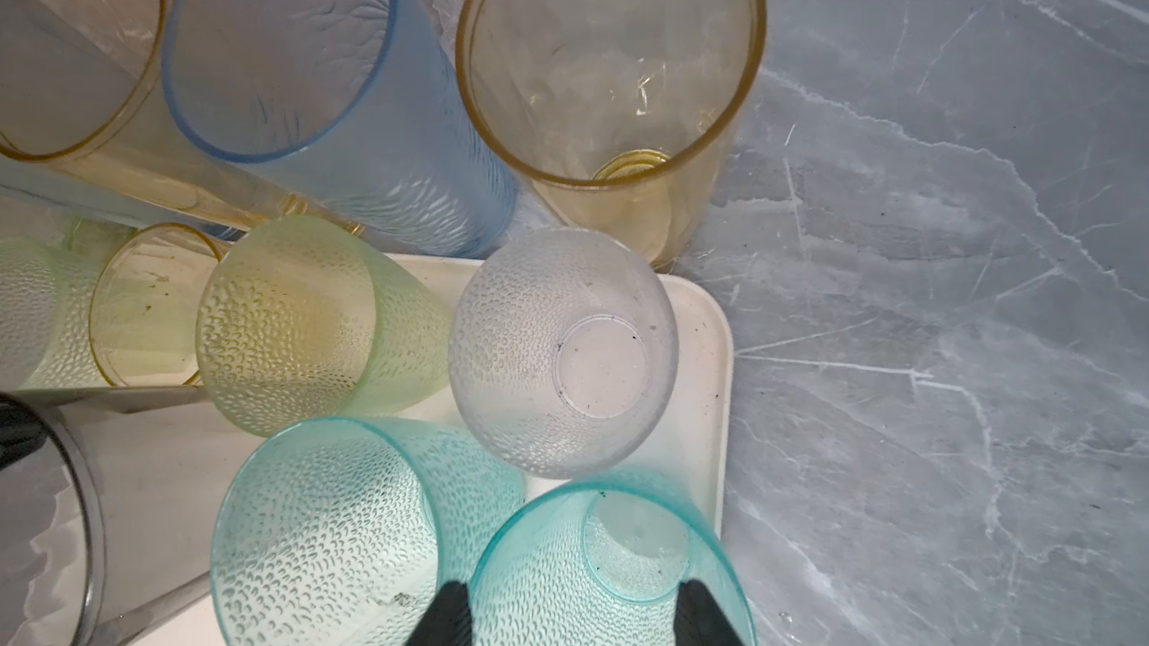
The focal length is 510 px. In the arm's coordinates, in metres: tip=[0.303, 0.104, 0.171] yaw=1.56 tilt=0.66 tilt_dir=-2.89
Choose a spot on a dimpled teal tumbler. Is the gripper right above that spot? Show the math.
Dimpled teal tumbler: pixel (366, 507)
Spot straight below the gripper: (642, 485)
Error right in the picture ~ -0.118 m
Error up in the picture ~ -0.004 m
Picture right, in the arm's axes = (cos(yaw), sin(yaw)) = (cos(1.56), sin(1.56)) = (0.011, 1.000)
Picture up, in the arm's axes = (-sin(yaw), cos(yaw)) = (-1.000, 0.011)
Move = error right * picture right + error up * picture up = -0.118 * (0.011, 1.000) + (-0.004) * (-1.000, 0.011) = (0.003, -0.118) m
New position = tip + move = (0.303, 0.104) + (0.003, -0.118) = (0.306, -0.014) m
Length of the move = sqrt(0.003**2 + (-0.118)**2) = 0.118 m
Lined up (within 0.02 m)? 0.118 >= 0.02, so no
